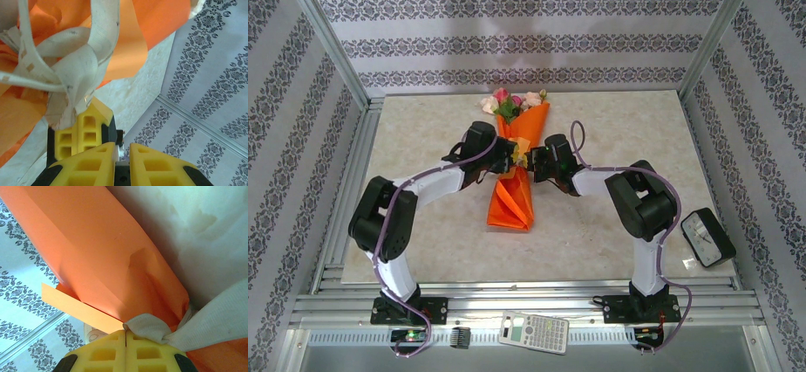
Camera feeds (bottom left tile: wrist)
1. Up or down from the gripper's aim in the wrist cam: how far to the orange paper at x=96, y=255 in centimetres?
up 5 cm
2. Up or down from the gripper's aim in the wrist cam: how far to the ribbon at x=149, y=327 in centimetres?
up 2 cm
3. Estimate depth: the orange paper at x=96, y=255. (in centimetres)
roughly 8 cm
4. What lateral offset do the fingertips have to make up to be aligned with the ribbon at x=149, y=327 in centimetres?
right 1 cm
